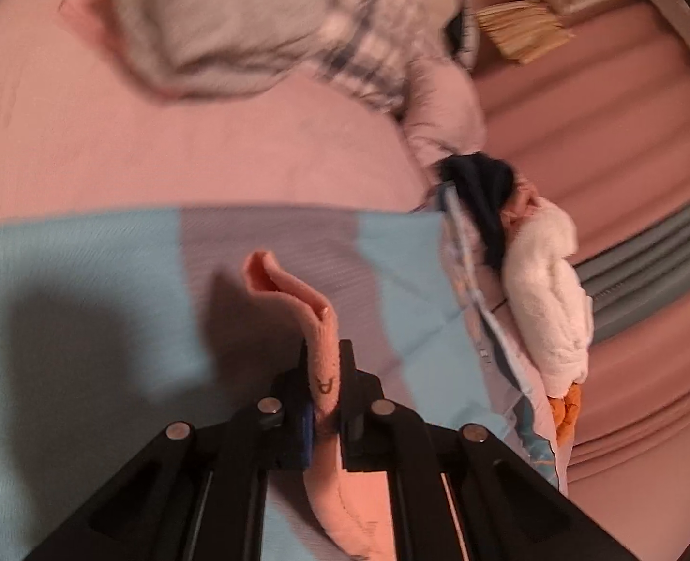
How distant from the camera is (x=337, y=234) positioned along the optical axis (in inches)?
10.39

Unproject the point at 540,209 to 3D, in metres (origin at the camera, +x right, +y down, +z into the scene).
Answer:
(0.418, -0.148, 0.520)

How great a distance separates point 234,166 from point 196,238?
0.264 ft

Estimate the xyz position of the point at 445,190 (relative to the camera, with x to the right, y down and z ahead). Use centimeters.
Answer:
(21.1, -18.6, 57.7)

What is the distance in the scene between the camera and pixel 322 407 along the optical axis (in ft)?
0.282

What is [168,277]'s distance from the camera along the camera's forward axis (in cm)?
13.5

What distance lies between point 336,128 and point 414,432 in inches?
16.43

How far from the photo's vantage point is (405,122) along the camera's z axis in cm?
63.6

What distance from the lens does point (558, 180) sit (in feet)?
3.441

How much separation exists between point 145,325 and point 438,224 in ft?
1.486

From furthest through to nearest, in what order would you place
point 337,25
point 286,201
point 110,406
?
point 337,25 → point 286,201 → point 110,406

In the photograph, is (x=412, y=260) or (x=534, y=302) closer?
(x=412, y=260)

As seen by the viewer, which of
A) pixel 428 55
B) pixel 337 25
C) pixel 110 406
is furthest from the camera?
pixel 428 55

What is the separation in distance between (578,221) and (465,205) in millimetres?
920

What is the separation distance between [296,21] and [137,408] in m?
0.339

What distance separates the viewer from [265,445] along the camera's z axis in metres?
0.068

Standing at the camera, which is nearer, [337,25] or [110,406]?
[110,406]

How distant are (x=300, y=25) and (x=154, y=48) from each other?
158 millimetres

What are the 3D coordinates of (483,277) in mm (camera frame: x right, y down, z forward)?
(300, -6, 595)

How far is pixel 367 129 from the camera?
0.498m

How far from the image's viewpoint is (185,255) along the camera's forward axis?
0.485ft

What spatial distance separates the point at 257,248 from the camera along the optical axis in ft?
0.628
